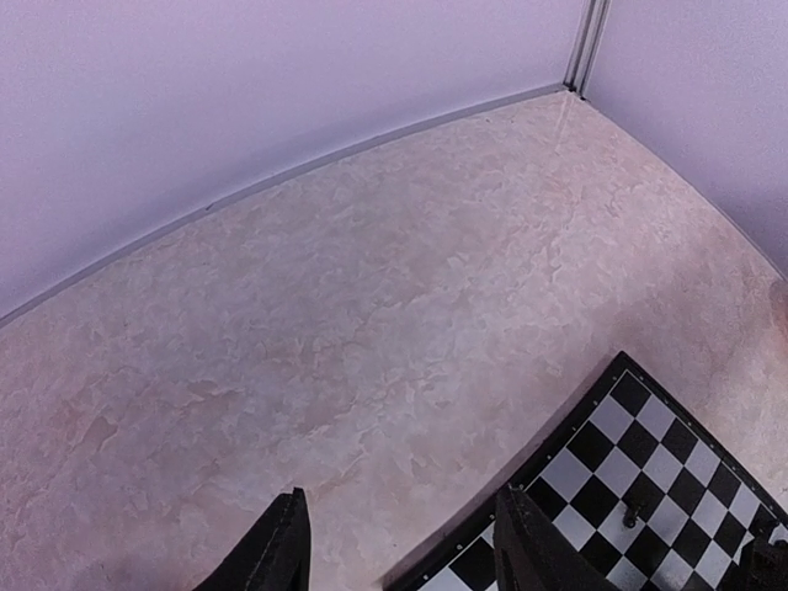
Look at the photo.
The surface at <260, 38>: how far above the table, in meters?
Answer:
0.166 metres
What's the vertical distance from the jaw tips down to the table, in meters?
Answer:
0.227 metres
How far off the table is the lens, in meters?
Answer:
0.333 metres
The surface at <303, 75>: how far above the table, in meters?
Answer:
0.106 metres
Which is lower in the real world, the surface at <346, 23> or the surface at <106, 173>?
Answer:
The surface at <106, 173>
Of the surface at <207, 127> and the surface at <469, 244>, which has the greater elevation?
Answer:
The surface at <207, 127>
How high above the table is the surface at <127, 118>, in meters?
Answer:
0.135 metres
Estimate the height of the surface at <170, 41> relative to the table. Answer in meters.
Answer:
0.196 metres
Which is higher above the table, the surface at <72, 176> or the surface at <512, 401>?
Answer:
The surface at <72, 176>
